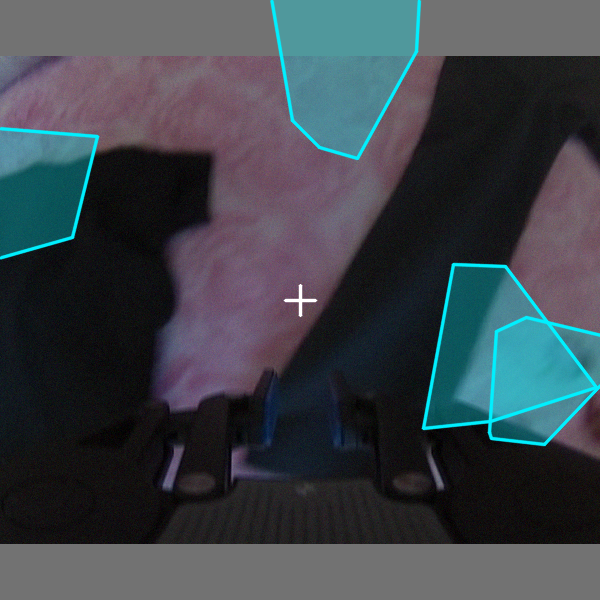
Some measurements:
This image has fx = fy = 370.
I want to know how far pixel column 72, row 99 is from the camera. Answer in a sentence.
It's 36.7 centimeters away.

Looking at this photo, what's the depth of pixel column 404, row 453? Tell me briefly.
Approximately 7.1 centimeters.

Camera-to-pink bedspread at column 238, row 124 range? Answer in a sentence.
It's about 31.2 centimeters away.

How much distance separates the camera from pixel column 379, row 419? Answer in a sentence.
It's roughly 8.7 centimeters from the lens.

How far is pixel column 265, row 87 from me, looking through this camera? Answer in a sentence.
I'd say 32.9 centimeters.

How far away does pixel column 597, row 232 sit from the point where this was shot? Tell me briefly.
Maybe 24.0 centimeters.

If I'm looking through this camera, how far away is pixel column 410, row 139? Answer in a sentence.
The depth is 28.6 centimeters.

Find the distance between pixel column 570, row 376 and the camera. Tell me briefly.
Close to 20.3 centimeters.

